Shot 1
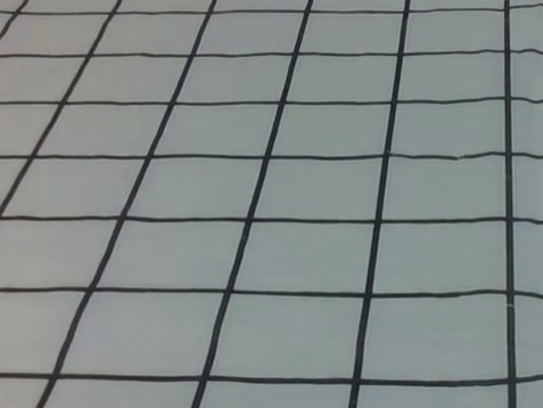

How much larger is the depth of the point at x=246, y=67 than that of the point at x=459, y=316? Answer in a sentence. The point at x=246, y=67 sits deeper in the scene than the point at x=459, y=316, by 14.0 centimetres.
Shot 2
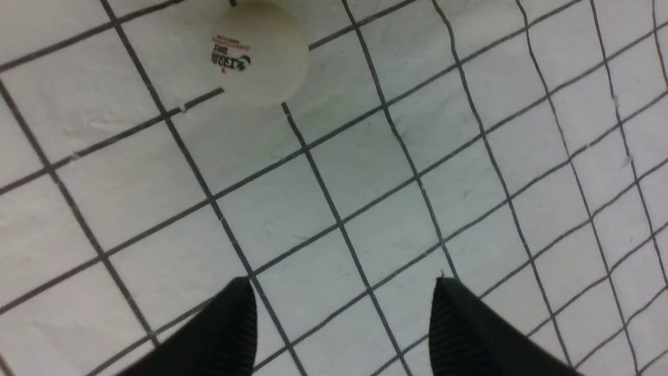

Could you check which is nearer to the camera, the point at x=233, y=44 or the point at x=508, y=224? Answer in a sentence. Between the point at x=233, y=44 and the point at x=508, y=224, the one closer to the camera is the point at x=233, y=44.
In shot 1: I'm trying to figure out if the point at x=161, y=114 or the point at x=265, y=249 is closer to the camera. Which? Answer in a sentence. In the comparison between the point at x=161, y=114 and the point at x=265, y=249, the closer to the camera is the point at x=265, y=249.
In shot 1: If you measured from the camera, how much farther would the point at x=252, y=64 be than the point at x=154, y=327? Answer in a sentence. From the viewpoint, the point at x=252, y=64 is farther than the point at x=154, y=327 by approximately 12.7 centimetres.
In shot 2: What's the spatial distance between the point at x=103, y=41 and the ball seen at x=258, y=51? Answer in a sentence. The 3D distance between the point at x=103, y=41 and the ball seen at x=258, y=51 comes to 6.5 centimetres.
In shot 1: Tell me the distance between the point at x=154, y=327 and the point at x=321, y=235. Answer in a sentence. Measured in 3D, the distance from the point at x=154, y=327 to the point at x=321, y=235 is 6.9 centimetres.
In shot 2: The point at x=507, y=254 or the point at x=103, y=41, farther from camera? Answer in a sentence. Of the point at x=507, y=254 and the point at x=103, y=41, the more remote from the camera is the point at x=507, y=254.
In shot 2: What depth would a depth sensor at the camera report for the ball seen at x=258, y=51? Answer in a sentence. The estimated depth of the ball seen at x=258, y=51 from the camera is 18.0 centimetres.
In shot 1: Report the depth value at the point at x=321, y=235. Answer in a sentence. Looking through the camera, the point at x=321, y=235 is about 36.7 centimetres away.
